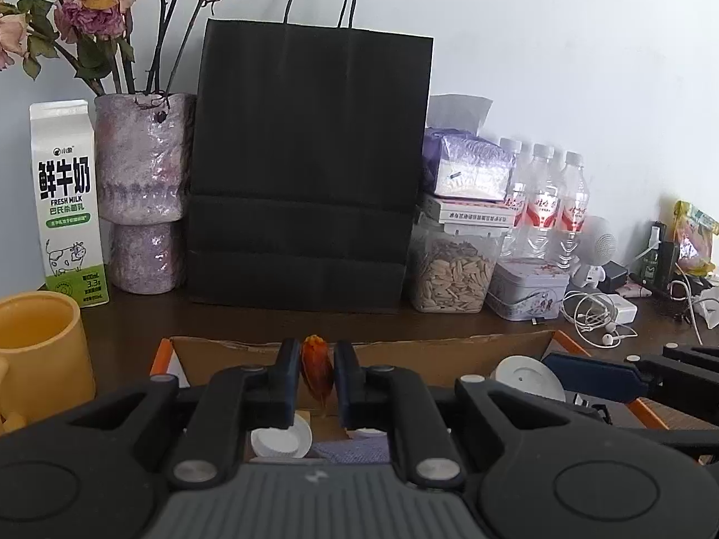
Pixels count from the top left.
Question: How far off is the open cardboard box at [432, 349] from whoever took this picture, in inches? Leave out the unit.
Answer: 11.9

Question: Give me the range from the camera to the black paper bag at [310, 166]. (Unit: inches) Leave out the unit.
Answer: 17.4

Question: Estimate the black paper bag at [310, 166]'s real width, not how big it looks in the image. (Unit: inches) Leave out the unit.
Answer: 9.9

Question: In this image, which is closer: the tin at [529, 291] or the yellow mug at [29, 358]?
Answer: yellow mug

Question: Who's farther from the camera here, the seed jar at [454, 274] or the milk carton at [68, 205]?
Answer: seed jar

